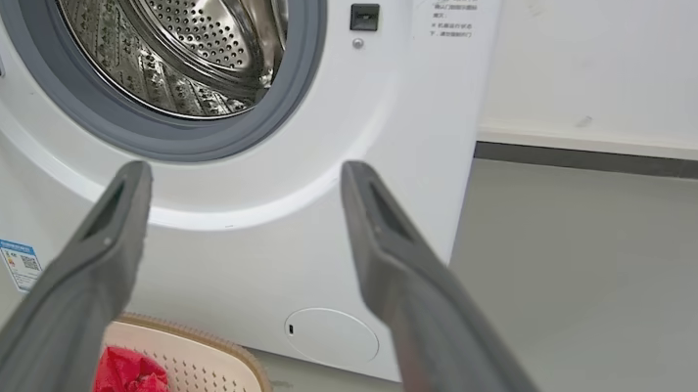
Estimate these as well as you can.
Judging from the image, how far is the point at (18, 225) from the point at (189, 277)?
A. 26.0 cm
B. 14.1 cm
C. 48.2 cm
A. 26.0 cm
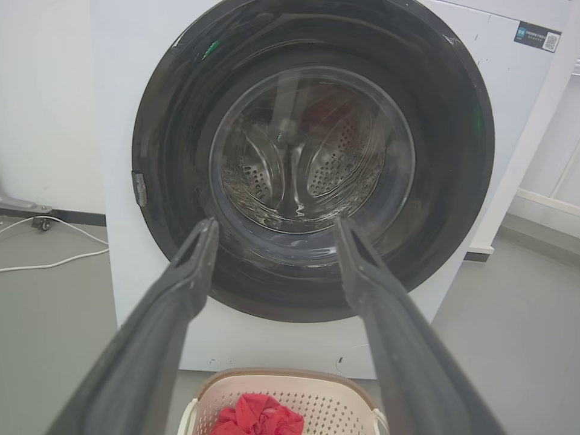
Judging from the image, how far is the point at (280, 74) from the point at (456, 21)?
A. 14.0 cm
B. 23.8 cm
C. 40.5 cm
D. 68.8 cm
B. 23.8 cm
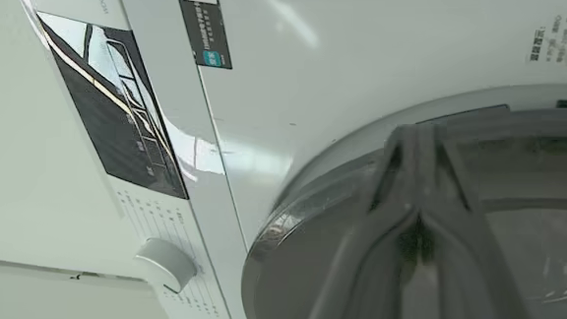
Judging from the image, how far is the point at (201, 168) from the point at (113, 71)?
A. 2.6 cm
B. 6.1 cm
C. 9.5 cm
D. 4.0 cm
C. 9.5 cm
